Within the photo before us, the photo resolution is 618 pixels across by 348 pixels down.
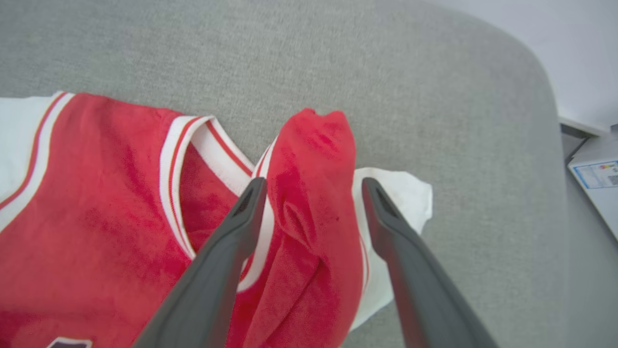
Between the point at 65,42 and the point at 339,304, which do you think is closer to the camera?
the point at 339,304

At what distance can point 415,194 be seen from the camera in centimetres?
15.6

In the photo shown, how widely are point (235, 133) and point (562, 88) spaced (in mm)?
707

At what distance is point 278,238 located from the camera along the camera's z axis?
0.132 meters

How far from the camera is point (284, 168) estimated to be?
0.125 m

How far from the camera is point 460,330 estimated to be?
0.174 ft

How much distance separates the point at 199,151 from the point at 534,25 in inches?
21.90

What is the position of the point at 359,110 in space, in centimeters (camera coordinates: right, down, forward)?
(3.9, -4.8, 18.1)

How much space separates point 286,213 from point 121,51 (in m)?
0.163

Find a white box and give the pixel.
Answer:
[602,182]

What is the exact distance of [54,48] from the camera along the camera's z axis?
0.154 metres

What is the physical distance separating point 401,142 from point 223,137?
0.423 feet

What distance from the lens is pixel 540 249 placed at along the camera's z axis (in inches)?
7.45

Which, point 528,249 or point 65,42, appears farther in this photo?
point 528,249

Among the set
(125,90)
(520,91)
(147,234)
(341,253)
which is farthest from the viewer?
(520,91)

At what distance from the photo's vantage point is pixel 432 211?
6.84 inches

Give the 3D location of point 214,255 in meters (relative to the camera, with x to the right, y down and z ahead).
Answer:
(-0.028, 0.024, 0.071)

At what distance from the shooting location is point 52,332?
0.117 metres
